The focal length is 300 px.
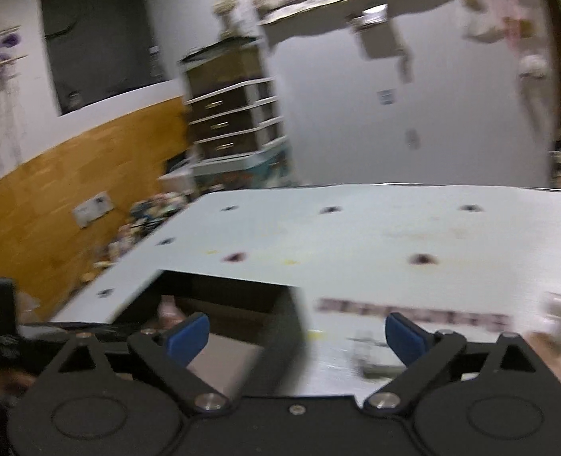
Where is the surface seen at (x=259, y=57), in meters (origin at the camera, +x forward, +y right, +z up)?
(1.092, -0.097, 0.710)

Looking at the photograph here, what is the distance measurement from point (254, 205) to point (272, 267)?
0.246 metres

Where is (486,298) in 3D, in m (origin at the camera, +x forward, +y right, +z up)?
(0.262, 0.225, -0.075)

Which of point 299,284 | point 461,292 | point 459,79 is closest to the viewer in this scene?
point 461,292

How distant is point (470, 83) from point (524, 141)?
294 millimetres

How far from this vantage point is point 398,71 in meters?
0.912

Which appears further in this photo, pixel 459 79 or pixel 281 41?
pixel 281 41

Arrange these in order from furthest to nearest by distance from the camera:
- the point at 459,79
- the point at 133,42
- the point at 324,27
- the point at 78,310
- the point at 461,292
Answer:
the point at 133,42, the point at 324,27, the point at 459,79, the point at 78,310, the point at 461,292

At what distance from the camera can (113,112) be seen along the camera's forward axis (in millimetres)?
1098

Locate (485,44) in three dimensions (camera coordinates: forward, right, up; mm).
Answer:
(685, 679, 644)

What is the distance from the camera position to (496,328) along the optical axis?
0.224m

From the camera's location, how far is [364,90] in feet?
3.326

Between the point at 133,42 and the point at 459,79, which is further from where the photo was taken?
the point at 133,42

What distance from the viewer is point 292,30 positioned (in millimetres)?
1001

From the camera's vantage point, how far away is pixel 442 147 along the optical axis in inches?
38.06

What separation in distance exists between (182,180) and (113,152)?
1.146 ft

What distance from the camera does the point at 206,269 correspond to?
0.467 m

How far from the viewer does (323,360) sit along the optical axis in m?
0.264

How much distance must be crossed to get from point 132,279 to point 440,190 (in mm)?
599

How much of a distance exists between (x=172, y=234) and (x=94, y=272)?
0.628 m

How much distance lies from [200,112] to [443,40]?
975 millimetres

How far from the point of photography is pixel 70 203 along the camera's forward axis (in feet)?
3.127

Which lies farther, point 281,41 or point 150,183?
point 150,183
